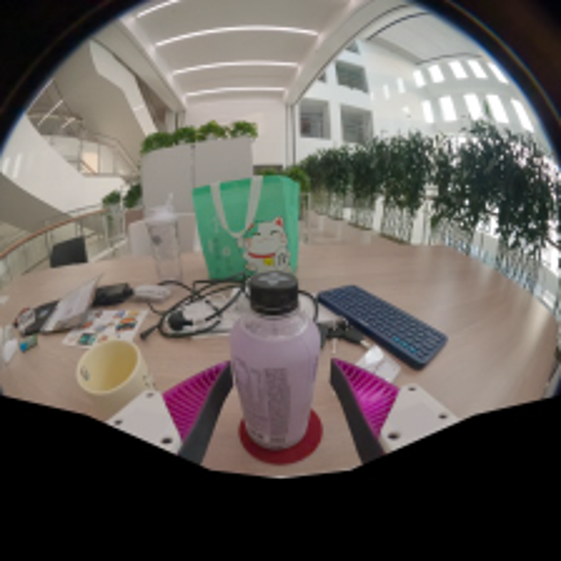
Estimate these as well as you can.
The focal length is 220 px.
Q1. So how far away from us is the point at 296,356 in this picture?
1. 12.1 cm 2. 5.8 cm 3. 2.8 cm
A1. 1. 12.1 cm

Q2. What's the distance to the point at 281,349 from the camera position?
1. 20.0 cm 2. 12.0 cm
A2. 2. 12.0 cm

Q3. what depth is the point at 244,424 at
1. 19.9 cm 2. 36.7 cm
A3. 1. 19.9 cm

Q4. Give me the range from the camera to the point at 241,149.
1. 244.6 cm 2. 132.4 cm
A4. 1. 244.6 cm

Q5. If you stretched a string from the point at 241,149 straight to the point at 186,189, how long would it be?
1. 55.9 cm 2. 89.0 cm
A5. 2. 89.0 cm

Q6. quick check: the point at 186,189 or the point at 264,444 closer to cam?
1. the point at 264,444 2. the point at 186,189
A6. 1. the point at 264,444

